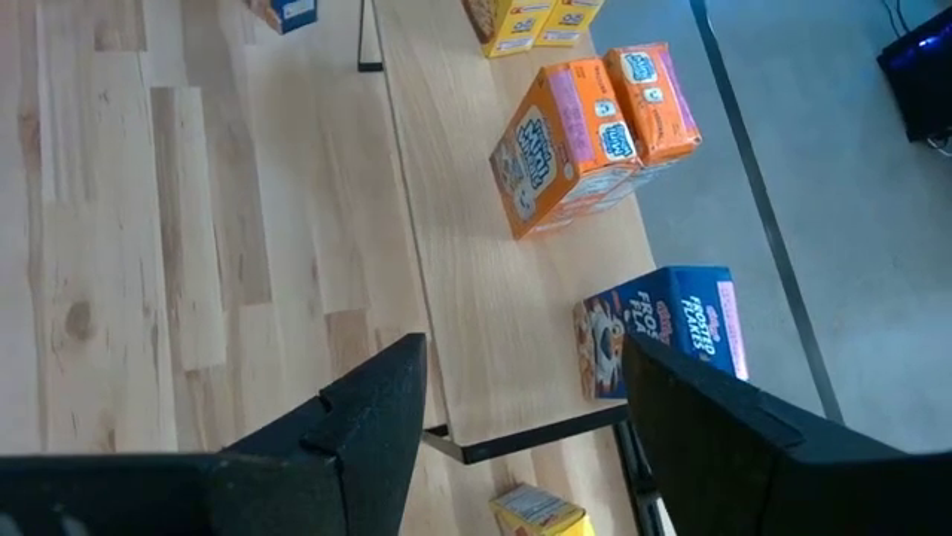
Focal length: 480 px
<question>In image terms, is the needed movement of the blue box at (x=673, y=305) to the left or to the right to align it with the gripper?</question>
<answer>left</answer>
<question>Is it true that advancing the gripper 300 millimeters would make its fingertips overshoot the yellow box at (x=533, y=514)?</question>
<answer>Yep</answer>
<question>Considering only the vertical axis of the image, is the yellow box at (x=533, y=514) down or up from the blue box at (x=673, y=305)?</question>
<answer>down</answer>
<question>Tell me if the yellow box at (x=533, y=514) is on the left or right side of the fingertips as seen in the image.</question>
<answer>right</answer>
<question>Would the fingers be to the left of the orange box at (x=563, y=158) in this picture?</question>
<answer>Yep</answer>
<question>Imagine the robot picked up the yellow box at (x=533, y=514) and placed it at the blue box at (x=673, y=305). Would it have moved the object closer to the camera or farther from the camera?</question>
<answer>closer</answer>
